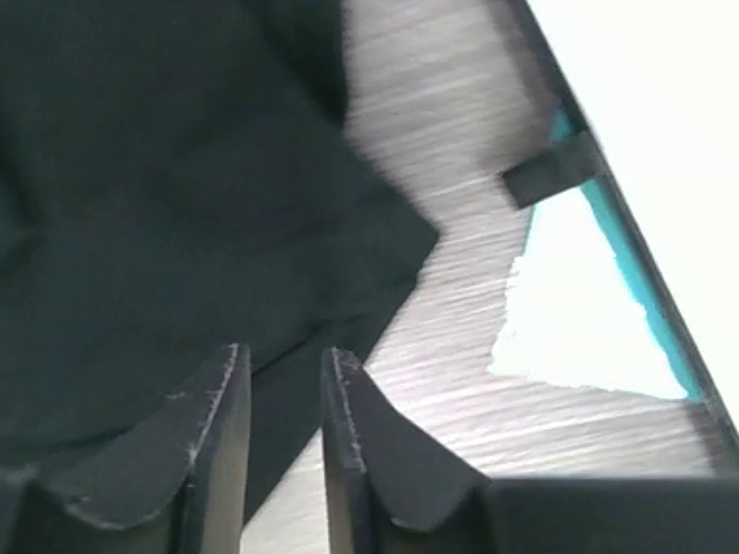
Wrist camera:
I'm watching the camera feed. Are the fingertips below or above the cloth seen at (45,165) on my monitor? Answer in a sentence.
In the picture, the fingertips are below the cloth seen at (45,165).
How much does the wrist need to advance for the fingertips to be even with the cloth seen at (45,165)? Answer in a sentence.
Along the gripper's pointing direction, the cloth seen at (45,165) lies ahead of the fingertips by 11.5 cm.
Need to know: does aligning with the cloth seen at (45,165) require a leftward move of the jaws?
Yep
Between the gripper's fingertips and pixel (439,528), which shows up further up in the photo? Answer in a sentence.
In the photo, the gripper's fingertips appear further up.
